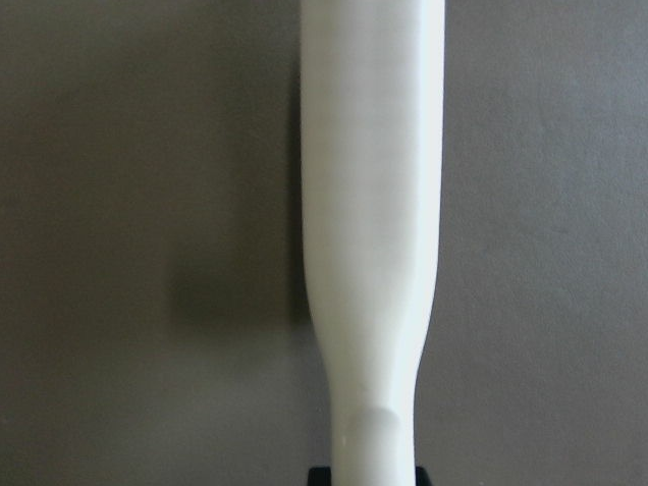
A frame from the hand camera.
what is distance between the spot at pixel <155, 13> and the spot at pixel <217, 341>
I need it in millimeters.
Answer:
137 millimeters
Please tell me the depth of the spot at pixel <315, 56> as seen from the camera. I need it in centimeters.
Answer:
13.9 centimeters
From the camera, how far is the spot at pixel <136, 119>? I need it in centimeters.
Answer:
19.3 centimeters
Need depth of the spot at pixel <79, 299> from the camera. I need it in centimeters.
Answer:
19.6 centimeters
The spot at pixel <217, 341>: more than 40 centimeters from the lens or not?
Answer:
no
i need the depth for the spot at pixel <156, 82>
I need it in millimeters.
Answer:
192 millimeters
